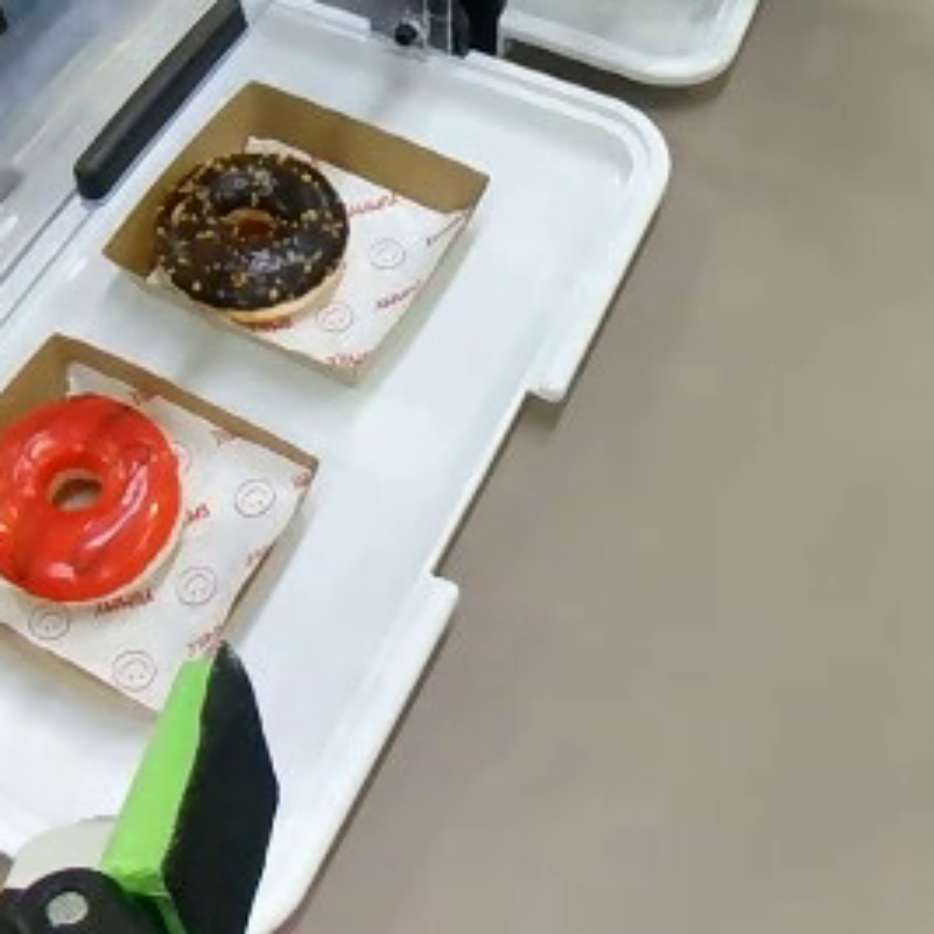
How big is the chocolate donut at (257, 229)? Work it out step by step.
True size ≈ 8.9 cm
Opposite edges: (159, 237), (348, 237)
Size in pixels = 348 - 159 = 189 px
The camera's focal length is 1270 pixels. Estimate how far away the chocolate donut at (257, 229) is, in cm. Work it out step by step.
Depth = focal length * true size / size in pixels = 1270 * 8.9 / 189 = 59.8 cm
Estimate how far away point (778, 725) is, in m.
0.491
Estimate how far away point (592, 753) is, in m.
0.482
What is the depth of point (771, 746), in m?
0.486
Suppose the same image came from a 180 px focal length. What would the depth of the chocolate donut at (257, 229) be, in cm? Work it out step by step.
Depth = focal length * true size / size in pixels = 180 * 8.9 / 189 = 8.5 cm
